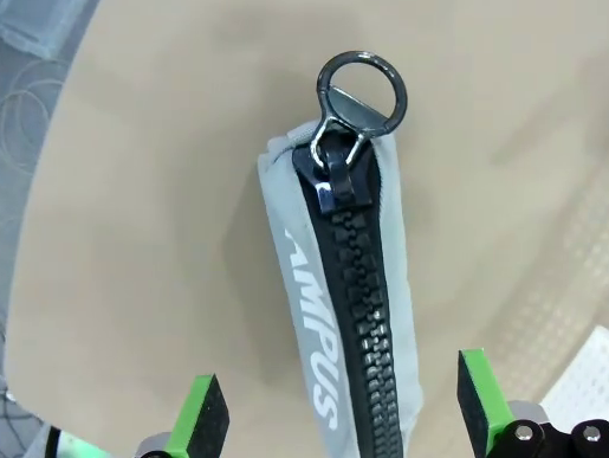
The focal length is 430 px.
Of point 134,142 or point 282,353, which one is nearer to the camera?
point 134,142

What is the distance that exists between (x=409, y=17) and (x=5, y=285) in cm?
152.3

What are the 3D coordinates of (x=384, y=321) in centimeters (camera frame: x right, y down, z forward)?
(3.4, 3.8, 17.4)

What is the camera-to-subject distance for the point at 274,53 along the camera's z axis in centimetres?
23.4

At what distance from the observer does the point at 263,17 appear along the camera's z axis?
0.746 ft

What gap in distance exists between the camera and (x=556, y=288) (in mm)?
284

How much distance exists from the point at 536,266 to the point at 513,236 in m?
0.034

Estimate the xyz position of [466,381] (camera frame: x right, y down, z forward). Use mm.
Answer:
(49, 46, 118)

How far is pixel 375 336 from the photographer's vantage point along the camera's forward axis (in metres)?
0.175

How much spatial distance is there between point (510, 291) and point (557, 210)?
68 millimetres

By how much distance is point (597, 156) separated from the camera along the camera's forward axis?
255 millimetres

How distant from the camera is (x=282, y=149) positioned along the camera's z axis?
18.9cm

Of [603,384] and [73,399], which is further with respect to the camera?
[73,399]

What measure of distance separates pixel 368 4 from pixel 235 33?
7.9 centimetres

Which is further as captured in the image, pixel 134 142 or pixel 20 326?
pixel 20 326

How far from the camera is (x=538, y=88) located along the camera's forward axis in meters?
0.241

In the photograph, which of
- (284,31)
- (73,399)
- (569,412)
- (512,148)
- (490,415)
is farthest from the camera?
(73,399)

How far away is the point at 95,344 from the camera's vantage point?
0.938 ft

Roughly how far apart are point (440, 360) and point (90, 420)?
0.292 meters

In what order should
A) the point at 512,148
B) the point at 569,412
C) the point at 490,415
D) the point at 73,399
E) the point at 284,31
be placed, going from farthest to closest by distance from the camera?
the point at 73,399, the point at 569,412, the point at 512,148, the point at 284,31, the point at 490,415

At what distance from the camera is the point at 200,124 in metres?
0.245

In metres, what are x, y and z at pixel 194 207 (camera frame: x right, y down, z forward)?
(-0.068, -0.013, 0.259)

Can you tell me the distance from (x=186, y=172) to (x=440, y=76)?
0.164 metres
